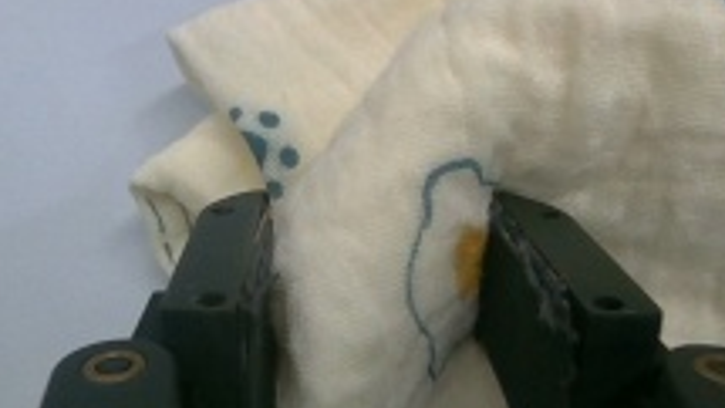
the spot at [406, 298] distance from viewpoint ... 9.8cm
the spot at [635, 160] or the spot at [217, 45] in front ... the spot at [635, 160]
the spot at [345, 318] camera range ... 9.3cm
